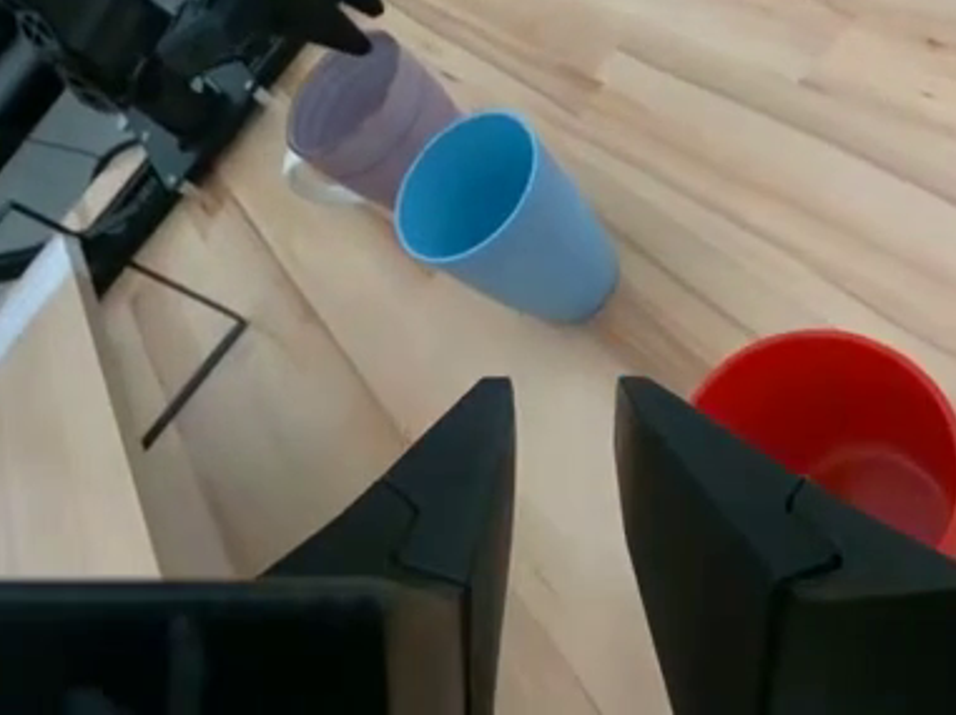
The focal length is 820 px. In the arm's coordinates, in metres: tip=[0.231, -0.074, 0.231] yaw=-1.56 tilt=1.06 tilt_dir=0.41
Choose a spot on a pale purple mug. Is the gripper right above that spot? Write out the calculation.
Pale purple mug: at (372, 109)
Where the gripper would land: (935, 642)
Offset right in the image ≈ -0.192 m
Offset up in the image ≈ 0.269 m
Image right, in the arm's axes = (cos(yaw), sin(yaw)) = (cos(-1.56), sin(-1.56)) = (0.011, -1.000)
Image up, in the arm's axes = (-sin(yaw), cos(yaw)) = (1.000, 0.011)
Move = offset right · image right + offset up · image up = -0.192 · (0.011, -1.000) + 0.269 · (1.000, 0.011) = (0.267, 0.195) m
Target = tip + move = (0.231, -0.074) + (0.267, 0.195) = (0.498, 0.121) m
Length of the move = √(0.267² + 0.195²) = 0.331 m
Lined up (within 0.02 m)? 0.331 ≥ 0.02, so no
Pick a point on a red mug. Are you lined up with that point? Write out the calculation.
Red mug: at (819, 392)
Where the gripper would land: (935, 642)
Offset right in the image ≈ -0.008 m
Offset up in the image ≈ 0.075 m
Image right, in the arm's axes = (cos(yaw), sin(yaw)) = (cos(-1.56), sin(-1.56)) = (0.011, -1.000)
Image up, in the arm's axes = (-sin(yaw), cos(yaw)) = (1.000, 0.011)
Move = offset right · image right + offset up · image up = -0.008 · (0.011, -1.000) + 0.075 · (1.000, 0.011) = (0.075, 0.009) m
Target = tip + move = (0.231, -0.074) + (0.075, 0.009) = (0.306, -0.065) m
Length of the move = √(0.075² + 0.009²) = 0.076 m
Lined up (within 0.02 m)? 0.076 ≥ 0.02, so no
